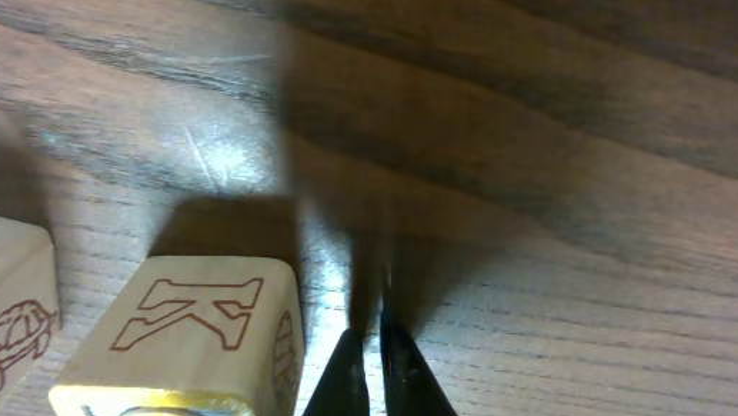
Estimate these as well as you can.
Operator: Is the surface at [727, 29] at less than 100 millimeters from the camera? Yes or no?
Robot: Yes
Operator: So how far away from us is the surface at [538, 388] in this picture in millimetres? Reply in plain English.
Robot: Depth: 104 millimeters.
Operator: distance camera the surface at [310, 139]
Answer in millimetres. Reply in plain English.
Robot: Maybe 76 millimeters.
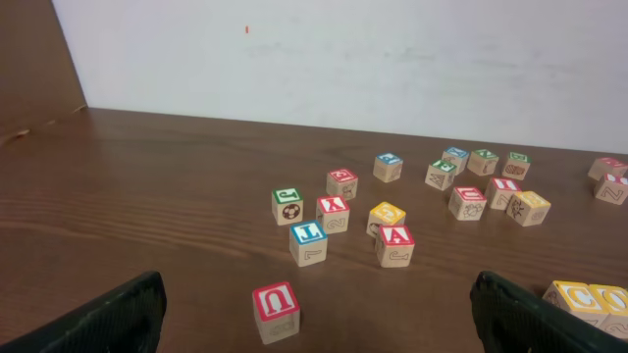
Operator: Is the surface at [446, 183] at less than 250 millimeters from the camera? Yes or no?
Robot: No
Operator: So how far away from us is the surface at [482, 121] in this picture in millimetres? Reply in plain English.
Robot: Depth: 583 millimeters.
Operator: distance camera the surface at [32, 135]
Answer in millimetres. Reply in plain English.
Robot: Maybe 538 millimeters.
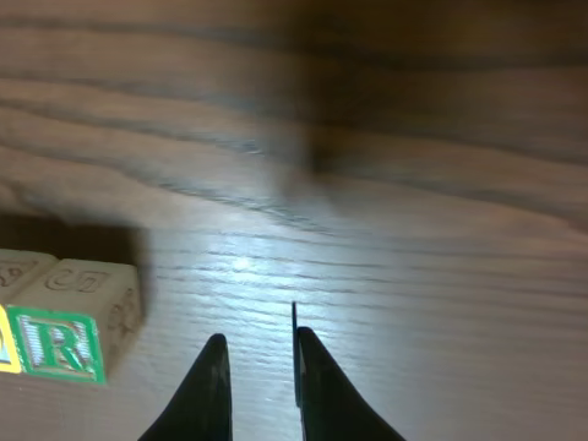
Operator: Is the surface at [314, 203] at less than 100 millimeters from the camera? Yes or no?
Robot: No
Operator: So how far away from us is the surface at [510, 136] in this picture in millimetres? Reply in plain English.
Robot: Depth: 115 millimeters.
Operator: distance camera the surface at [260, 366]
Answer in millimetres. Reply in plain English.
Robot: Maybe 154 millimeters.
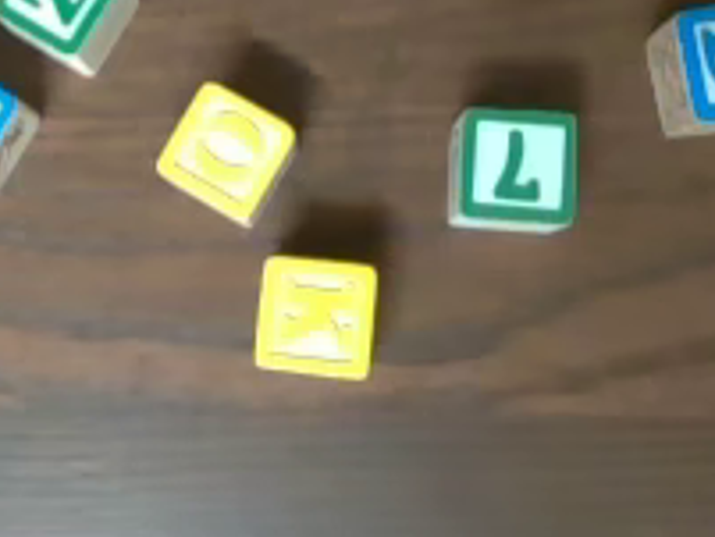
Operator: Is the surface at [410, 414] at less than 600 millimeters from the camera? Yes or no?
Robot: Yes
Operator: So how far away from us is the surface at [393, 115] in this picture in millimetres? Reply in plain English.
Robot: Depth: 351 millimeters.
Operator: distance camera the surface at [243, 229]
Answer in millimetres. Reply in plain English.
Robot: Maybe 348 millimeters.
